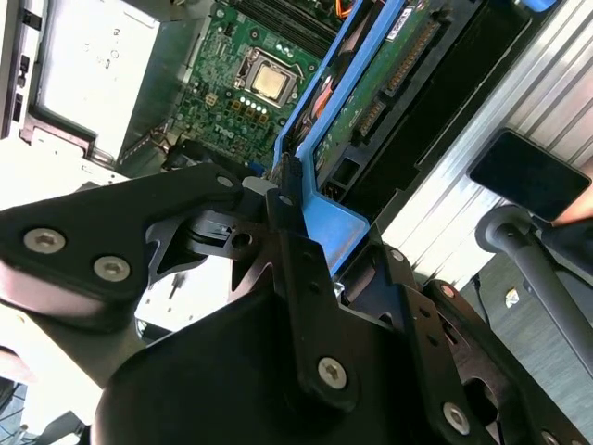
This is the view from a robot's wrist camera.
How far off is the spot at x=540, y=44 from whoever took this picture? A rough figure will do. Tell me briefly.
Depth: 43 centimetres.

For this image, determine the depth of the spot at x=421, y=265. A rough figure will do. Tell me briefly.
Somewhere near 59 centimetres.

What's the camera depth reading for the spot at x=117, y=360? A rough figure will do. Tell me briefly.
The depth is 6 centimetres.

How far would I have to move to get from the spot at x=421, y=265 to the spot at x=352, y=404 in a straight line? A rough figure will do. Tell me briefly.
About 56 centimetres apart.

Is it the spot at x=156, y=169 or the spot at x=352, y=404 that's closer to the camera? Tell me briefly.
That's the spot at x=352, y=404.

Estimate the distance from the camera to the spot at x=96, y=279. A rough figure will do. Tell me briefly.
I'd estimate 6 centimetres.

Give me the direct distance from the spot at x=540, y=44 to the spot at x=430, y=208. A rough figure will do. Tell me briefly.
It's about 24 centimetres.

